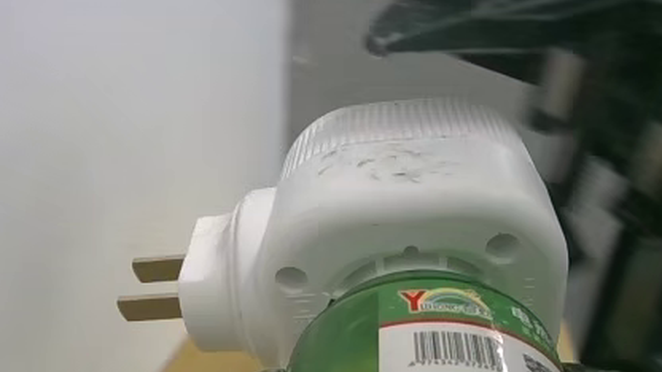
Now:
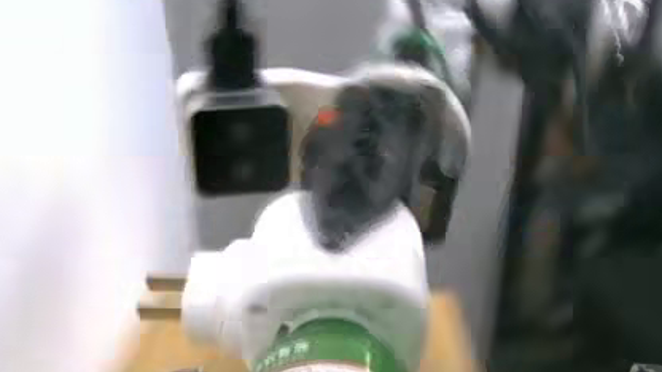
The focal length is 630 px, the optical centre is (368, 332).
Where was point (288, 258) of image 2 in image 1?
moved
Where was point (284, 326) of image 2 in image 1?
moved
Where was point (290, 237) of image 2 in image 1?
moved
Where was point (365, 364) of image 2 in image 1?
moved
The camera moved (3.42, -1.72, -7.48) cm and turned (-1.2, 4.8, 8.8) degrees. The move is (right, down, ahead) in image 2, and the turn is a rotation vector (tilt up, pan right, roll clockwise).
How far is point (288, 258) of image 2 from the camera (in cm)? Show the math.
In image 1: it moved, so can't triangulate
Depth by eye ≈ 16.9 cm
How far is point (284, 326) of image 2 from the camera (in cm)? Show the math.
In image 1: it moved, so can't triangulate
Depth by eye ≈ 17.1 cm
